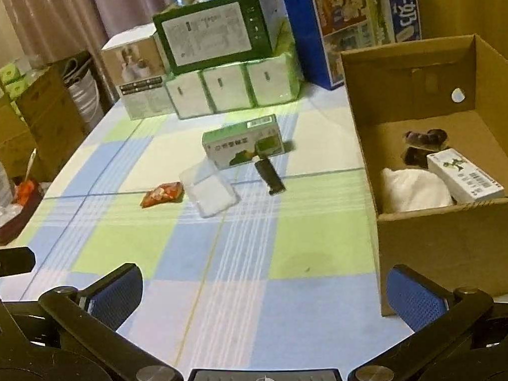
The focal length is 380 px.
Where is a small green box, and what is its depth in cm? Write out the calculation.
Pixel: (243, 142)
Edge pixels: (205, 153), (281, 132)
Span in the image = sqrt((281 - 205)^2 + (153 - 132)^2) = 79 px
Physical span ≈ 11.8 cm
Depth = focal length * physical span / span in the image = 380 * 11.8 / 79 = 56.8 cm
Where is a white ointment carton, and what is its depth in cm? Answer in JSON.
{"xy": [464, 177], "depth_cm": 37.6}
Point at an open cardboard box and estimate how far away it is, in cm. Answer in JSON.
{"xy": [486, 227], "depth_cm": 24.4}
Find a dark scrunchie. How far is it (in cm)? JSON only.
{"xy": [424, 138], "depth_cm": 45.4}
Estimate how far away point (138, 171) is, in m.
0.656
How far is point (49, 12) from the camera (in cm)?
166.6
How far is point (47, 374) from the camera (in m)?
0.050
